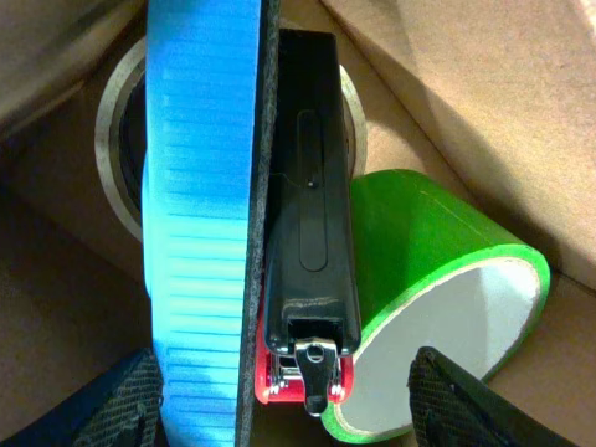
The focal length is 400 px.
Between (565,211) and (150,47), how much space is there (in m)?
0.126

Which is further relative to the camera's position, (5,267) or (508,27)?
(5,267)

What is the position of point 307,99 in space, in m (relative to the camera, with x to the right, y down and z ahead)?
(0.002, -0.033, 0.106)

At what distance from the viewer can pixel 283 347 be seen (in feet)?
0.288

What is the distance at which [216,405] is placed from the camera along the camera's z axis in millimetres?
94

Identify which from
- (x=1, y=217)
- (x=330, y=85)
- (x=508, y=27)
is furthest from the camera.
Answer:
(x=1, y=217)

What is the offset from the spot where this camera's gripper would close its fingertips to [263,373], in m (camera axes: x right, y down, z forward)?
(-0.006, 0.002, 0.002)

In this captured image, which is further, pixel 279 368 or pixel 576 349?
pixel 576 349

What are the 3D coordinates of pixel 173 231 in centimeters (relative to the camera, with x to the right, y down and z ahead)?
(-2.5, 0.2, 7.9)

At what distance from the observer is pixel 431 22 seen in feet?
0.321

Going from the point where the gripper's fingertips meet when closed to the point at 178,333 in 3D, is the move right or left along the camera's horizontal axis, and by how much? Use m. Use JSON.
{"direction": "left", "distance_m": 0.023}

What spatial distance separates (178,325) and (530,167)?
10.8 cm

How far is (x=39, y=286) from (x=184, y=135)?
0.089m

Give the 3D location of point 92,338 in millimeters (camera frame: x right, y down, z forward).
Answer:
(-65, 36, 125)

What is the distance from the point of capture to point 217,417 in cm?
9.5

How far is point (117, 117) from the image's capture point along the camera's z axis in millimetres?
126

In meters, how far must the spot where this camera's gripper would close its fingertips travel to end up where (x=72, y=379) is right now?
0.060

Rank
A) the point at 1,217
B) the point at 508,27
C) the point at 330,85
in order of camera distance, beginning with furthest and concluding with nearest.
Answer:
1. the point at 1,217
2. the point at 330,85
3. the point at 508,27

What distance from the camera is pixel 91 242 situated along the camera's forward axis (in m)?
0.160

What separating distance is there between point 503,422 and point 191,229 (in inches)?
2.45

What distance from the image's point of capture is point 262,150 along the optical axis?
0.081 metres

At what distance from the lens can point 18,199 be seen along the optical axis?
0.148 m

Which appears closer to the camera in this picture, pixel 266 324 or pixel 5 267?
pixel 266 324

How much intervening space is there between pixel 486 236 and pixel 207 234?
0.265ft

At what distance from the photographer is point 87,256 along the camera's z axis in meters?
0.157

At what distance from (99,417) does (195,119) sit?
5.3cm

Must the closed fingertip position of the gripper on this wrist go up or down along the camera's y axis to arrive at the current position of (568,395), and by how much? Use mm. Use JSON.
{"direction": "down", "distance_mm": 27}
